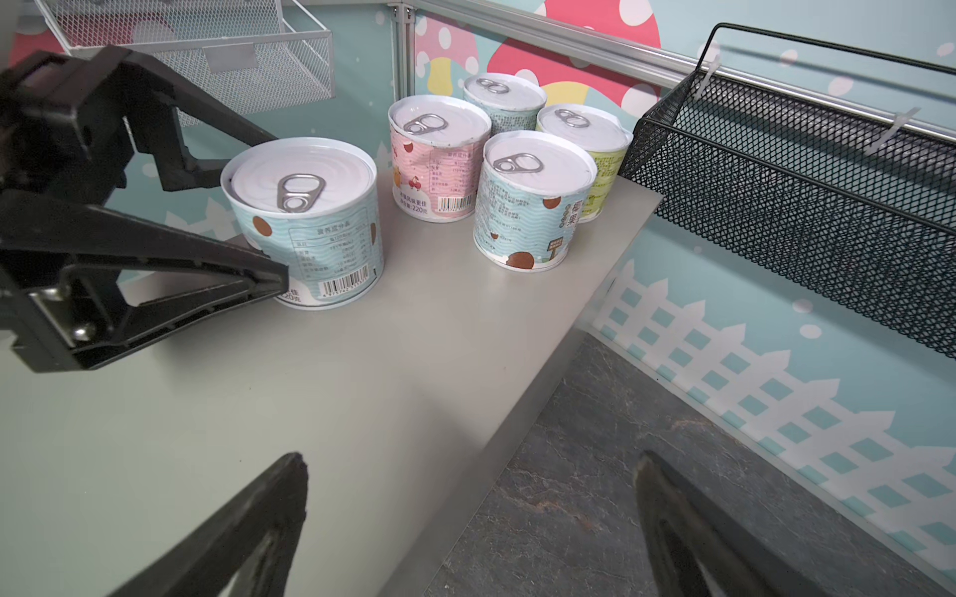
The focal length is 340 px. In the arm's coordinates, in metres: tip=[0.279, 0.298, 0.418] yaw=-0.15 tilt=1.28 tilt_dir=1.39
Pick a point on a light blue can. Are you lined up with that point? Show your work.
Light blue can: at (539, 172)
Where the gripper would land if lowered vertically: (449, 530)
Offset right in the image ≈ 0.045 m
Offset up in the image ≈ 0.166 m
Image right, in the arm's axes = (cos(yaw), sin(yaw)) = (cos(-0.15), sin(-0.15)) = (0.989, -0.149)
Image up, in the arm's axes = (-sin(yaw), cos(yaw)) = (0.149, 0.989)
Move = offset right × image right + offset up × image up = 0.045 × (0.989, -0.149) + 0.166 × (0.149, 0.989) = (0.069, 0.157) m
New position = tip + move = (0.279, 0.298) + (0.069, 0.157) = (0.348, 0.455) m
Length of the move = √(0.069² + 0.157²) = 0.171 m
Lined up (within 0.02 m)? 0.171 ≥ 0.02, so no
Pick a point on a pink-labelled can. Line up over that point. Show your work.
Pink-labelled can: at (439, 127)
Where the gripper would land if lowered vertically: (449, 530)
Offset right in the image ≈ -0.021 m
Offset up in the image ≈ 0.209 m
Image right, in the arm's axes = (cos(yaw), sin(yaw)) = (cos(-0.15), sin(-0.15)) = (0.989, -0.149)
Image up, in the arm's axes = (-sin(yaw), cos(yaw)) = (0.149, 0.989)
Move = offset right × image right + offset up × image up = -0.021 × (0.989, -0.149) + 0.209 × (0.149, 0.989) = (0.010, 0.210) m
New position = tip + move = (0.279, 0.298) + (0.010, 0.210) = (0.289, 0.508) m
Length of the move = √(0.010² + 0.210²) = 0.210 m
Lined up to begin with (within 0.02 m)? 0.210 ≥ 0.02, so no
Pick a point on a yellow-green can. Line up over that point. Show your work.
Yellow-green can: at (585, 125)
Where the gripper would land if lowered vertically: (449, 530)
Offset right in the image ≈ 0.092 m
Offset up in the image ≈ 0.239 m
Image right, in the arm's axes = (cos(yaw), sin(yaw)) = (cos(-0.15), sin(-0.15)) = (0.989, -0.149)
Image up, in the arm's axes = (-sin(yaw), cos(yaw)) = (0.149, 0.989)
Move = offset right × image right + offset up × image up = 0.092 × (0.989, -0.149) + 0.239 × (0.149, 0.989) = (0.127, 0.223) m
New position = tip + move = (0.279, 0.298) + (0.127, 0.223) = (0.406, 0.521) m
Length of the move = √(0.127² + 0.223²) = 0.257 m
Lined up to begin with (within 0.02 m)? 0.257 ≥ 0.02, so no
